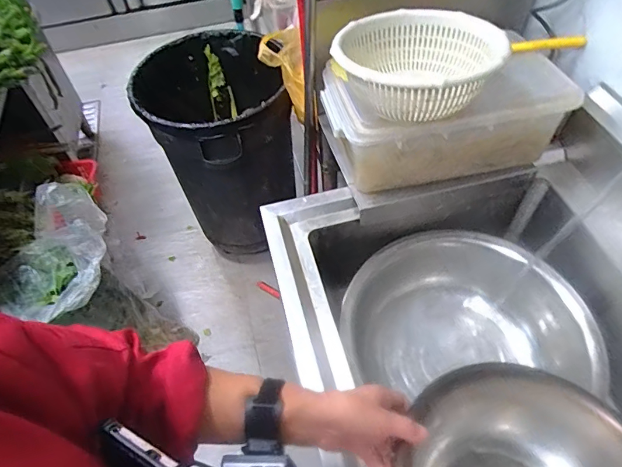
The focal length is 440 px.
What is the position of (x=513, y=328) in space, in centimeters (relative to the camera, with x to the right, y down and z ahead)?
(43.0, 20.3, 93.4)

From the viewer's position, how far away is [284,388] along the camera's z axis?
0.45 meters

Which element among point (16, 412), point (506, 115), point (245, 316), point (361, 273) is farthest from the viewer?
point (245, 316)

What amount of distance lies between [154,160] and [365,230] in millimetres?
1602

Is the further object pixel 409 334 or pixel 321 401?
pixel 409 334

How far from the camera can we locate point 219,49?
56.52 inches

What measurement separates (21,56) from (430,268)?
4.157 ft

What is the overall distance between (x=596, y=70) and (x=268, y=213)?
2.368ft

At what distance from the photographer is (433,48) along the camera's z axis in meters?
0.86

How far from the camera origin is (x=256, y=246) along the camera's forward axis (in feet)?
5.67

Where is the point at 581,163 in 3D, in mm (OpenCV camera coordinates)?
(597, -155, 968)

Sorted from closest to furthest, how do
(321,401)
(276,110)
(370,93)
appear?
1. (321,401)
2. (370,93)
3. (276,110)

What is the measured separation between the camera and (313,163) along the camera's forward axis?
3.944 feet

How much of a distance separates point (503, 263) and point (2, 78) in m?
1.36

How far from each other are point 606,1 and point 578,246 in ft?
1.53

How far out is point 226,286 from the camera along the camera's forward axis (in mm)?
1742

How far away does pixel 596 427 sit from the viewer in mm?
492

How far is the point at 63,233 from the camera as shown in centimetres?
115.9

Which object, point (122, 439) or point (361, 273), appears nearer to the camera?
point (122, 439)

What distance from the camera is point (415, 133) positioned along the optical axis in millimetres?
773

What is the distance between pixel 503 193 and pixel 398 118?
35.9 cm

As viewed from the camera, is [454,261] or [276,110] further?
[276,110]

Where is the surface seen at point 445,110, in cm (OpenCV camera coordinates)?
(21.8, -19.9, 71.2)
